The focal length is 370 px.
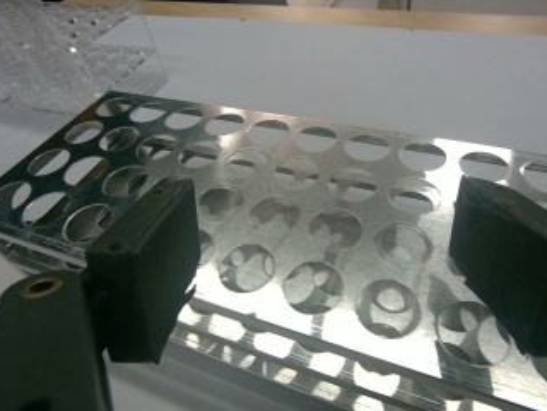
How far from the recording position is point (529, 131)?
25.6cm

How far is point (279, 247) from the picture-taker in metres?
0.128

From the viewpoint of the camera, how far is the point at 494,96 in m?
0.288

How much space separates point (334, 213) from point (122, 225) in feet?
0.253

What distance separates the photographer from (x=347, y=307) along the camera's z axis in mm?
109

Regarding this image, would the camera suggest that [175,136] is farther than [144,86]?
No

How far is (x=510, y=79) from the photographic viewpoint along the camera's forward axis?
30.2 cm

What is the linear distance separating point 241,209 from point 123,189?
2.17 inches

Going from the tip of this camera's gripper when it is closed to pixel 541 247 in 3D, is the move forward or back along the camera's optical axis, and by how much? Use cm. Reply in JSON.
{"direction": "back", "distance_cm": 4.3}

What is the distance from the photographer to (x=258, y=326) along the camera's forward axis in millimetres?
113

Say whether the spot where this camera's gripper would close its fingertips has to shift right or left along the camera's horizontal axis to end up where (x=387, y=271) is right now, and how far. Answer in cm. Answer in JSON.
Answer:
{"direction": "right", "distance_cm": 2.0}

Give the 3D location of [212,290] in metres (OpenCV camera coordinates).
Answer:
(-0.017, 0.025, 0.110)

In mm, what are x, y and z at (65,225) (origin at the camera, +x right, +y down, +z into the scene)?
(-82, 8, 152)

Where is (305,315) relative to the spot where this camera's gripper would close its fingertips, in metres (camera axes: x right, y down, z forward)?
(-0.007, 0.024, -0.001)

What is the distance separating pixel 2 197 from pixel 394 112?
0.258 m

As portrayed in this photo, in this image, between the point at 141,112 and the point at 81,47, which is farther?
the point at 81,47

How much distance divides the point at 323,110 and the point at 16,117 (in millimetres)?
291

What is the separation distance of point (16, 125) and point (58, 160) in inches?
8.55

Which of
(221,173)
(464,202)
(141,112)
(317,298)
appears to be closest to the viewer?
(464,202)

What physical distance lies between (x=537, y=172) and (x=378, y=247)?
74 millimetres

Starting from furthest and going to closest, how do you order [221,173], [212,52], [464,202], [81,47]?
[212,52]
[81,47]
[221,173]
[464,202]

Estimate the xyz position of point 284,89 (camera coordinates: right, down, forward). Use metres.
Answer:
(0.011, -0.105, 0.337)

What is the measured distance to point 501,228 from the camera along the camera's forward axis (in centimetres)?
7.9

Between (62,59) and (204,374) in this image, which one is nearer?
(204,374)

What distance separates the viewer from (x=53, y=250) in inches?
5.70

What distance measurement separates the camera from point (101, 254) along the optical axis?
7.0 cm

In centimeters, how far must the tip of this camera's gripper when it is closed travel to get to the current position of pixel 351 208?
2.7
